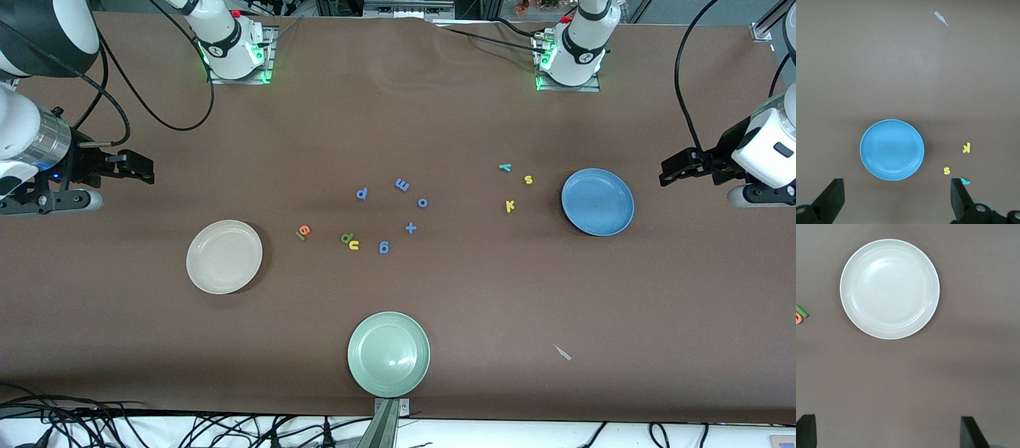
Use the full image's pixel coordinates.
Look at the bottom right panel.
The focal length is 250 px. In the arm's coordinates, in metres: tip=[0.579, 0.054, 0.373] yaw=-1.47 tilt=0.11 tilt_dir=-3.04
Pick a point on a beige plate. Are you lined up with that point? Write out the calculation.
Beige plate: pixel (890, 288)
Going straight down, the gripper lands at: (899, 320)
Gap right in the picture ≈ -0.018 m
Gap up in the picture ≈ 0.067 m
Picture right, in the arm's axes = (cos(yaw), sin(yaw)) = (cos(-1.47), sin(-1.47)) = (0.101, -0.995)
Picture up, in the arm's axes = (-sin(yaw), cos(yaw)) = (0.995, 0.101)
Move = gap right · picture right + gap up · picture up = -0.018 · (0.101, -0.995) + 0.067 · (0.995, 0.101) = (0.065, 0.025) m
New position = tip + move = (0.579, 0.054) + (0.065, 0.025) = (0.644, 0.079) m
Length of the move = √(0.065² + 0.025²) = 0.070 m
Lined up (within 0.02 m)? 0.070 ≥ 0.02, so no
